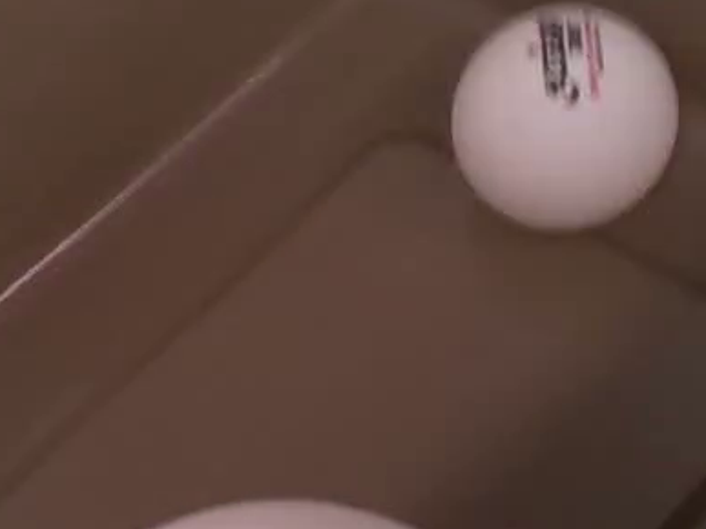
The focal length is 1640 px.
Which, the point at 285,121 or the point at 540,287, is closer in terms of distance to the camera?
the point at 540,287

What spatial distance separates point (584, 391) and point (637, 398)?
0.033ft

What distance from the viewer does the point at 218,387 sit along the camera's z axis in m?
0.332

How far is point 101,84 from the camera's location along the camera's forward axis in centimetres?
33.5

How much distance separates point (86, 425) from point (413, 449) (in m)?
0.067

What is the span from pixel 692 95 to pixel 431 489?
9.7 cm

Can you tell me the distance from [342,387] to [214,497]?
0.114 feet

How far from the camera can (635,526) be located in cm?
29.7

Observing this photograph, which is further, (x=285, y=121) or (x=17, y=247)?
(x=285, y=121)

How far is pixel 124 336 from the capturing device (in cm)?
34.1

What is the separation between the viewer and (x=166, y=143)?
360 mm

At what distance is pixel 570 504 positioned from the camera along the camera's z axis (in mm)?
302

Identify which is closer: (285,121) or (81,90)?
(81,90)

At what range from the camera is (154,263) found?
0.349 meters

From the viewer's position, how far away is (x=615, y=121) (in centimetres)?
31.1

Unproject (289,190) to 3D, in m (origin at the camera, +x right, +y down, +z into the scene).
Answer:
(-0.014, -0.016, 0.361)

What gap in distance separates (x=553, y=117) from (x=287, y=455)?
81 millimetres

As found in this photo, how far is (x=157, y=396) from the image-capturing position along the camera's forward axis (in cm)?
33.2

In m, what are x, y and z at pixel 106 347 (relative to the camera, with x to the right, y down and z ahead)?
(-0.051, 0.017, 0.339)

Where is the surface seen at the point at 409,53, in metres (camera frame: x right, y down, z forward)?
(0.012, -0.047, 0.377)
